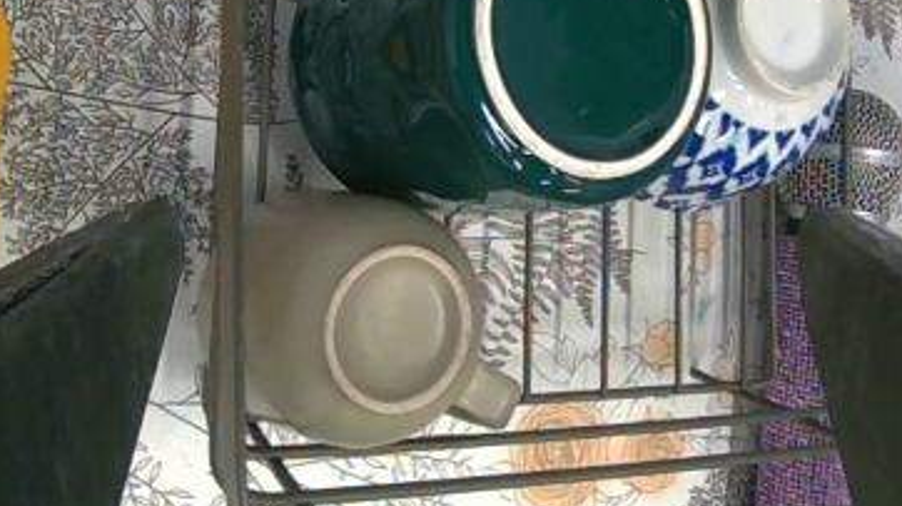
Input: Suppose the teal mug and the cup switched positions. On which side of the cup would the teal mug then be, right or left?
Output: left
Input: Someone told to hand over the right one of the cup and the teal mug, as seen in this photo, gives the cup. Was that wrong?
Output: yes
